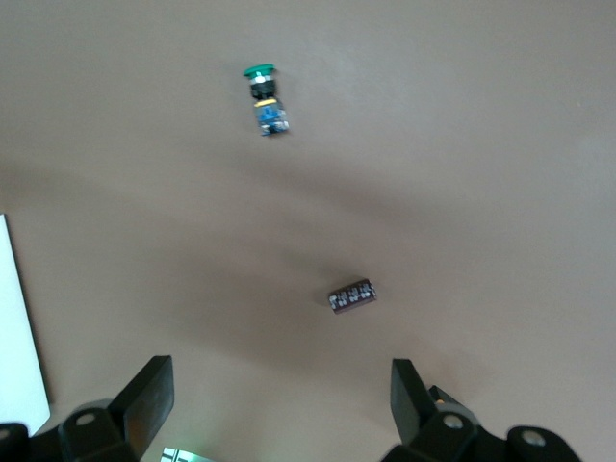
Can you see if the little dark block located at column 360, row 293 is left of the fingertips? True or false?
False
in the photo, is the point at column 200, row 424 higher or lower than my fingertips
Lower
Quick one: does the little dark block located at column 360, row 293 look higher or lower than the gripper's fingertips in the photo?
Higher
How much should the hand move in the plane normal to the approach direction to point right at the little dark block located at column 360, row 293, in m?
Right: 0.083 meters, down: 0.063 meters
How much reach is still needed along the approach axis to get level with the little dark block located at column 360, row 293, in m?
~0.342 meters
